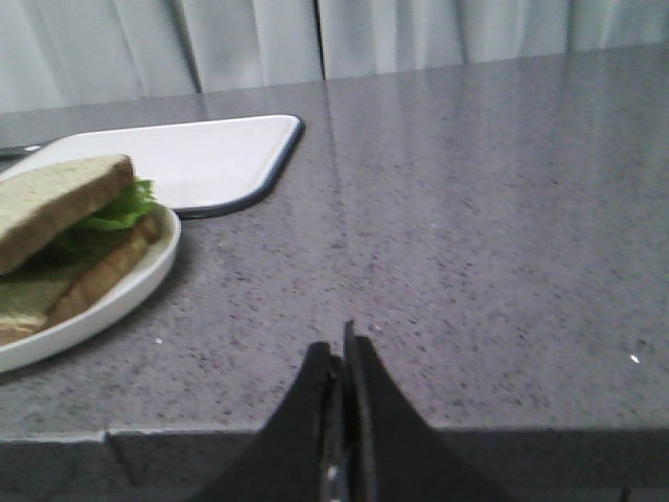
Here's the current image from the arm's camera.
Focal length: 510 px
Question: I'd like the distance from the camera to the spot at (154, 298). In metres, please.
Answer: about 0.31 metres

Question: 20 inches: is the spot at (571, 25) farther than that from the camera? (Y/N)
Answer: Y

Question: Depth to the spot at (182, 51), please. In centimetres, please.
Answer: about 77 centimetres

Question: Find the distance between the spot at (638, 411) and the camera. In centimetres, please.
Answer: about 20 centimetres

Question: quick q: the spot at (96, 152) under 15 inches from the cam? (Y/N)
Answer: N

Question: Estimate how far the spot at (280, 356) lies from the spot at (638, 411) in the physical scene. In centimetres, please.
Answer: about 15 centimetres

